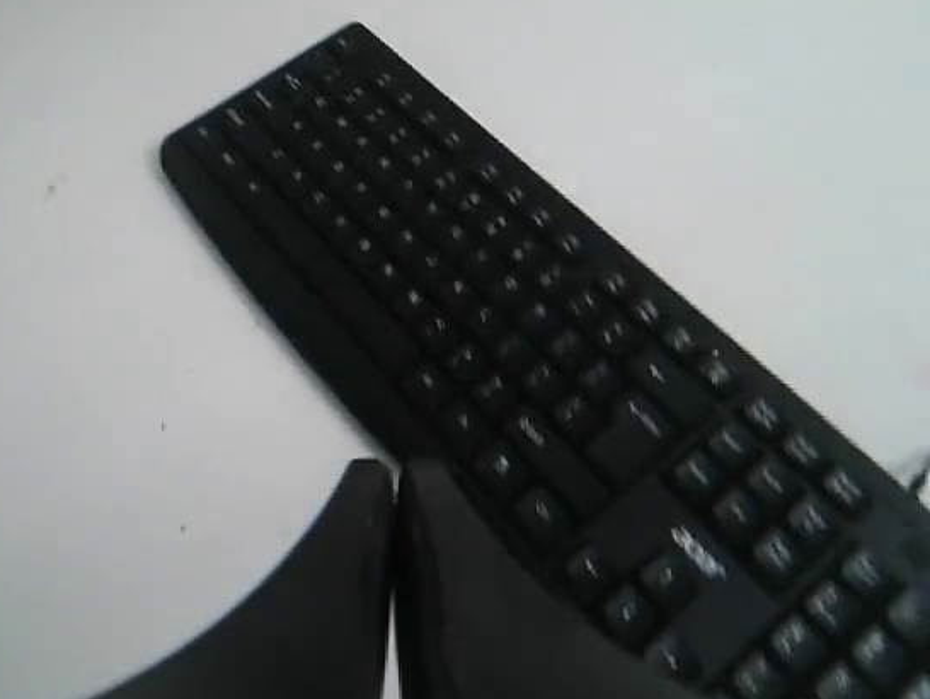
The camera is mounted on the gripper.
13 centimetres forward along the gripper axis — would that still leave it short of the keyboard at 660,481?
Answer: yes
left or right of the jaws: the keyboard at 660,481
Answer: right
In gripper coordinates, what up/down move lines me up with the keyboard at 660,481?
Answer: down: 10.0 centimetres
